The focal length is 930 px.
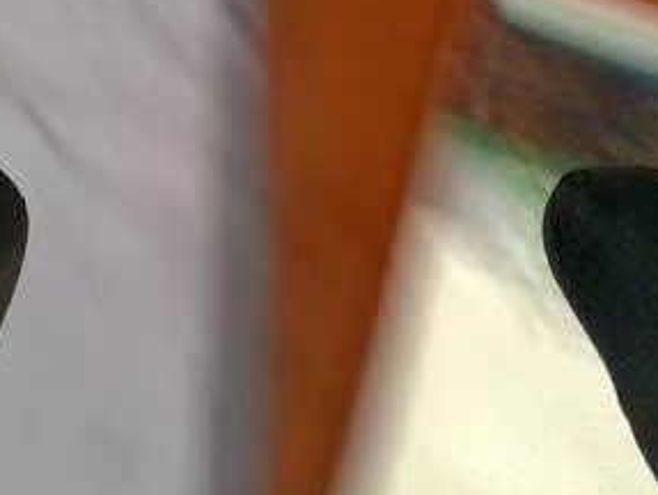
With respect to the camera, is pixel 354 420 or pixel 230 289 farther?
pixel 230 289

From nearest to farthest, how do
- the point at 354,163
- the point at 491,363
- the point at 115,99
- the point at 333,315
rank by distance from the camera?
the point at 491,363 < the point at 333,315 < the point at 354,163 < the point at 115,99

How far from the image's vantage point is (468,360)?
0.257 metres

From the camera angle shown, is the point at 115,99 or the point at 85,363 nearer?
the point at 85,363

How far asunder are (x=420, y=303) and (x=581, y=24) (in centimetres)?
14.3

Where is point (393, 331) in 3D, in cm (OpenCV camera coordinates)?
(1.8, 2.3, 27.0)

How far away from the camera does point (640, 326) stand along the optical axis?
9.0 centimetres

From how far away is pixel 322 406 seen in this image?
0.896ft

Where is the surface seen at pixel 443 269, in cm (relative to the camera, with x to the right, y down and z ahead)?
(3.2, 0.6, 27.1)

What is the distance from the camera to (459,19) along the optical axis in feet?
1.227

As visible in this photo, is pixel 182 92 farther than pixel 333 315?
Yes

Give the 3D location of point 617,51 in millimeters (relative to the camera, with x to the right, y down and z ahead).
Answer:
(104, -71, 339)

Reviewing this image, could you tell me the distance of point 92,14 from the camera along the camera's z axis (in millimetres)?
481

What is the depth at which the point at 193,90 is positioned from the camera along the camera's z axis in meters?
0.459

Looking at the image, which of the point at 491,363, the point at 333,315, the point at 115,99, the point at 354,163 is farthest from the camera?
the point at 115,99

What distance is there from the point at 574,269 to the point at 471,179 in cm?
18.9

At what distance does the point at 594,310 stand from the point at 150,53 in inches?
15.93

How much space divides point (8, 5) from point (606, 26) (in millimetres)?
307

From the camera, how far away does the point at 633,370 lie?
93 mm

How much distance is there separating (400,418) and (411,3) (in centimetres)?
20.1

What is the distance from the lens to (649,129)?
32.0cm

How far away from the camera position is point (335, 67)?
14.28 inches

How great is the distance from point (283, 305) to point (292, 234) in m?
0.028
